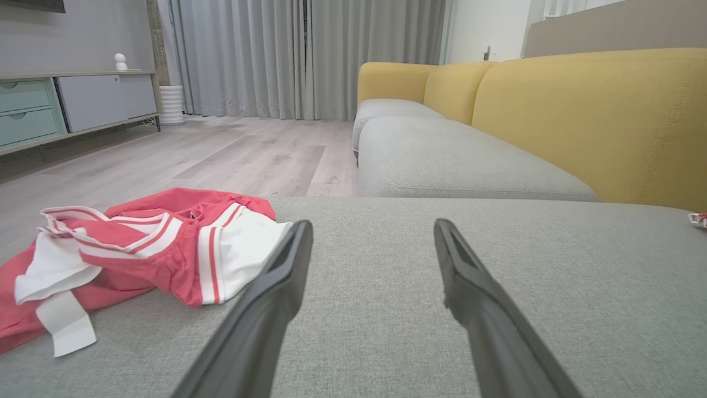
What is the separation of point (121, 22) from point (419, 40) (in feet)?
9.46

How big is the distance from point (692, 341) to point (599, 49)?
139.2cm

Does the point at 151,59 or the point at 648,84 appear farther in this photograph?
the point at 151,59

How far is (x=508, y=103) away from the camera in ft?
4.21

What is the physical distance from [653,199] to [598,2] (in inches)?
56.81

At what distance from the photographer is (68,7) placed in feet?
7.06

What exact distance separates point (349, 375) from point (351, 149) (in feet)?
7.43

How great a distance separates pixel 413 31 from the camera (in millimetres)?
3449

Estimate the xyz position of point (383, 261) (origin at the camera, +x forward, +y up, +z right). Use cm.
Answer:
(31.4, -6.5, 3.1)

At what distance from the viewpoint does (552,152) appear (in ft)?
3.13

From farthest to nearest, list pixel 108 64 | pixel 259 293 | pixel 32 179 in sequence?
pixel 108 64 → pixel 32 179 → pixel 259 293

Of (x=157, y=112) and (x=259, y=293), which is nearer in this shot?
(x=259, y=293)

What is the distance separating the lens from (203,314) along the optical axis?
0.25 m

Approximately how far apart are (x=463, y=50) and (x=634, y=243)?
2830mm

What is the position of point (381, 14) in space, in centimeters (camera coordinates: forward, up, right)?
(338.8, 204.9, 31.4)

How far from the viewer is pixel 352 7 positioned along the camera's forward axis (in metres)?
3.37

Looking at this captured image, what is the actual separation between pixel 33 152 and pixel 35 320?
2.58m

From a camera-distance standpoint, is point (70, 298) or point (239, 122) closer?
point (70, 298)

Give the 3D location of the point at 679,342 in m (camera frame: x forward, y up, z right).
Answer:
(0.219, -0.117, 0.266)

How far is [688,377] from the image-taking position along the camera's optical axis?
0.635 feet

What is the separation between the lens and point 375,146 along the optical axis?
104.3cm

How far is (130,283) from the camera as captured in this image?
0.26 metres

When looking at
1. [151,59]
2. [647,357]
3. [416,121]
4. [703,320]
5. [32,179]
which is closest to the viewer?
[647,357]
